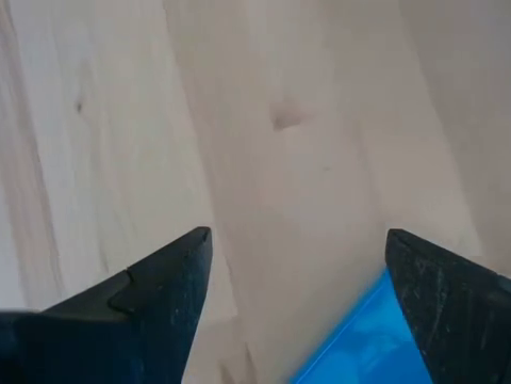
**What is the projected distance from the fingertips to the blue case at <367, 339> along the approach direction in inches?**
1.7

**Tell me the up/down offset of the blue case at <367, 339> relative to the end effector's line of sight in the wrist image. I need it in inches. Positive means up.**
-3.0

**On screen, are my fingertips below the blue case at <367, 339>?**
no

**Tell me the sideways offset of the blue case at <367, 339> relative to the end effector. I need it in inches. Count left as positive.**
-1.6

